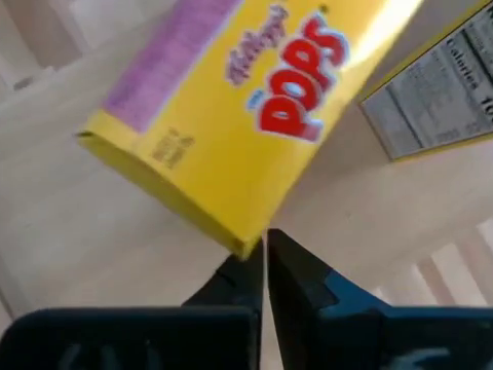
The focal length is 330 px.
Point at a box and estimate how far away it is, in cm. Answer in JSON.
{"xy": [469, 93], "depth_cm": 11.7}
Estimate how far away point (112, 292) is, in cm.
18.5
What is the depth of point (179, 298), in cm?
18.6
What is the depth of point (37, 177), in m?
0.187
